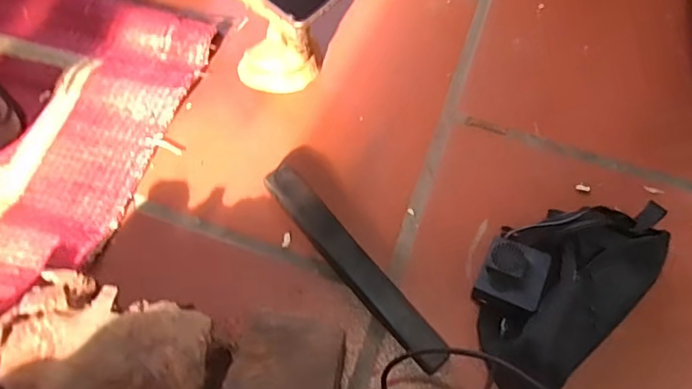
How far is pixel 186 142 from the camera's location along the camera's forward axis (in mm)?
719

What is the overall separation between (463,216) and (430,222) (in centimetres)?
4.4

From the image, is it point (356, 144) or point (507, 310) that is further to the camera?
point (356, 144)

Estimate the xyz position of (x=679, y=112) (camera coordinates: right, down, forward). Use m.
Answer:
(0.480, -0.117, 0.724)

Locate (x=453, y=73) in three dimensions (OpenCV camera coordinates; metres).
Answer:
(0.158, -0.178, 0.757)

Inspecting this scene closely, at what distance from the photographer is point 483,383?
57.9cm

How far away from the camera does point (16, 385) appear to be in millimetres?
524

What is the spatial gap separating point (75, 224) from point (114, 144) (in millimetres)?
113

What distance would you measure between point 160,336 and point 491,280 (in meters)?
0.35

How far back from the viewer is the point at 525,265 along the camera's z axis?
595 millimetres

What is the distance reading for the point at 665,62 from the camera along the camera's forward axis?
739mm

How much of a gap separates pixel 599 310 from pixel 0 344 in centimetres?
60.5

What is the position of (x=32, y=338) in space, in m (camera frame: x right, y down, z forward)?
(-0.301, 0.138, 0.547)

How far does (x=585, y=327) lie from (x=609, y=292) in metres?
0.05

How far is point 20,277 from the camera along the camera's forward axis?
0.65 metres

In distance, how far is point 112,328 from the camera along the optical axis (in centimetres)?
54.4

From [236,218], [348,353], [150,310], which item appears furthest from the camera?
[236,218]

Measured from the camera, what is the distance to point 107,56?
0.77 metres

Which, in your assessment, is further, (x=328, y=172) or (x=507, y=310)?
(x=328, y=172)

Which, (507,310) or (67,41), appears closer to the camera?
(507,310)

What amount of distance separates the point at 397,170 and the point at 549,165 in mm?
202

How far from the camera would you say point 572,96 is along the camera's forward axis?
770 mm

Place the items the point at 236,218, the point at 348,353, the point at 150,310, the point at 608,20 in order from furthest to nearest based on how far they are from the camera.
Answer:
the point at 608,20 → the point at 236,218 → the point at 348,353 → the point at 150,310
